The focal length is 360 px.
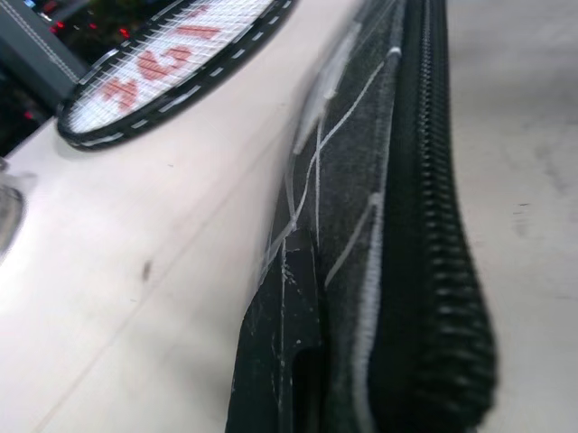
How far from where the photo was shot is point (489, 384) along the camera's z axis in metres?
0.08

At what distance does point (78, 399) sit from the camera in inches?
6.76

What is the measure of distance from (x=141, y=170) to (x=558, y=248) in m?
0.28

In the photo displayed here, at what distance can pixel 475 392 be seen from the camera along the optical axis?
6.7 centimetres

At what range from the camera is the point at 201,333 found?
166 mm

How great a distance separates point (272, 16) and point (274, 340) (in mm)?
330

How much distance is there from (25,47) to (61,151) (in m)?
0.35

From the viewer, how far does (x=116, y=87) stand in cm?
40.2

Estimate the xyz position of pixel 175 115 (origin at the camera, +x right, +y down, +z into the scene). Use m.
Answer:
(-0.103, -0.093, 0.323)

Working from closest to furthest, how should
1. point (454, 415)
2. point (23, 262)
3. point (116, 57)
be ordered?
point (454, 415) → point (23, 262) → point (116, 57)

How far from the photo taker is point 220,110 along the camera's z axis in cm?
29.4

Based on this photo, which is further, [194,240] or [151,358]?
[194,240]

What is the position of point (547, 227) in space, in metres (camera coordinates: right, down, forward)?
(0.097, 0.004, 0.131)

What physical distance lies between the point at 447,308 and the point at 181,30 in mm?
464

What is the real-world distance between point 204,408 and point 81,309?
0.12 metres

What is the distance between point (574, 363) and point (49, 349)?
245 mm

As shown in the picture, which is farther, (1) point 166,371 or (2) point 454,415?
(1) point 166,371

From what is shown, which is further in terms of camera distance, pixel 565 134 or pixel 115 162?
pixel 115 162

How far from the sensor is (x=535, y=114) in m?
0.16

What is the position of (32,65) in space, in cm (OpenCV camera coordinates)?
(-45.9, -27.4, 63.2)

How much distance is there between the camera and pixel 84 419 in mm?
163

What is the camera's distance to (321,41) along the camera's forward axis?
11.55 inches

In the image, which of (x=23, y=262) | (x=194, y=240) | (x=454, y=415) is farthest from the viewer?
(x=23, y=262)
